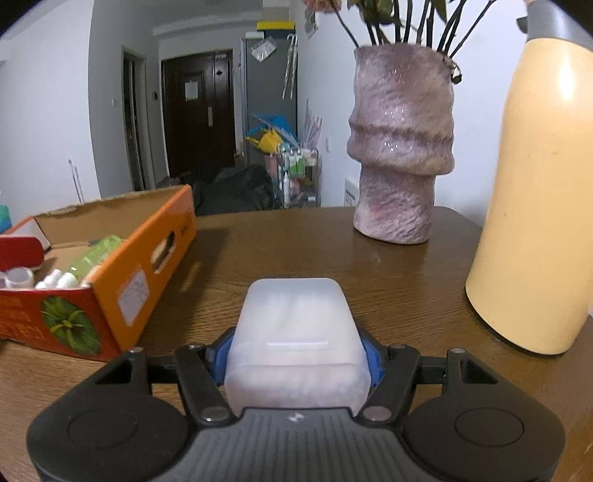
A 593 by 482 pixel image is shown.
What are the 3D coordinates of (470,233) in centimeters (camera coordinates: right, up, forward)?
(27.0, 5.3, 36.8)

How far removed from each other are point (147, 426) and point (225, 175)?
1420 mm

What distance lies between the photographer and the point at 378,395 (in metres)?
0.064

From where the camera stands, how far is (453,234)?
1.189 feet

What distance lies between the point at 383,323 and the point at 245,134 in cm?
282.2

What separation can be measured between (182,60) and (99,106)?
2.160 metres

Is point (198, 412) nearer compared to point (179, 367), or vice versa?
point (198, 412)

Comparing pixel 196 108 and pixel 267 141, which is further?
pixel 196 108

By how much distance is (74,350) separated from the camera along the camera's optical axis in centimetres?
15.7

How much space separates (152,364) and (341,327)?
0.263 feet

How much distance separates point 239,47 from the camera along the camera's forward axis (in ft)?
10.644

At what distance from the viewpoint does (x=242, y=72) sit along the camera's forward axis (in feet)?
7.229

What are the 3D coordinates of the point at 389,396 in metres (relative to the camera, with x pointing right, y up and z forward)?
(0.024, -0.033, 0.063)

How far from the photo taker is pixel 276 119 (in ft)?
7.027

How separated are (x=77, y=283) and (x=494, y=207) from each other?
40.7 cm

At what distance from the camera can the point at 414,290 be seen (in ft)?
0.814

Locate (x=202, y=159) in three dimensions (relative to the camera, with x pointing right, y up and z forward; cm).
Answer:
(-156.7, 179.5, 413.9)

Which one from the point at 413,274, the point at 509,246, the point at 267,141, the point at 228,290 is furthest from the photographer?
the point at 267,141

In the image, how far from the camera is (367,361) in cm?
10.4

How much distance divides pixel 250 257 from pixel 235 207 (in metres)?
1.101

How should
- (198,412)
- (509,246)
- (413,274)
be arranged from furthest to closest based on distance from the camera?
(413,274), (509,246), (198,412)

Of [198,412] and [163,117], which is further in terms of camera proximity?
[163,117]

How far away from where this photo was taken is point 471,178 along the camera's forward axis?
1.570 ft
